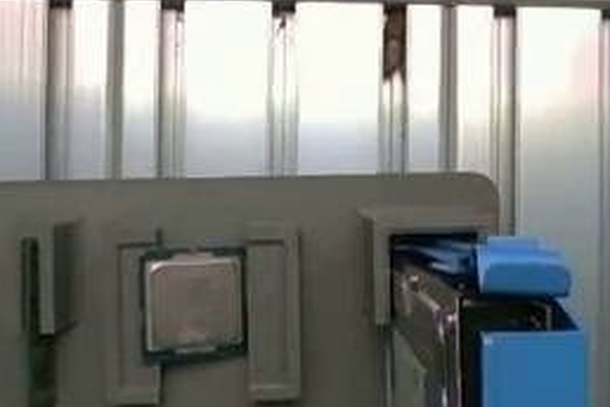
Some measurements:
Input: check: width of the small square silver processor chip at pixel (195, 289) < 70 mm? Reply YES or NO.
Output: YES.
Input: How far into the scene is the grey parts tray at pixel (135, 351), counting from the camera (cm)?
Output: 32 cm.
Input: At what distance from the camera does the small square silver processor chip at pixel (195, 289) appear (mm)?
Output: 316 mm.
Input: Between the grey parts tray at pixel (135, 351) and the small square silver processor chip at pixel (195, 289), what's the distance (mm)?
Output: 29 mm.
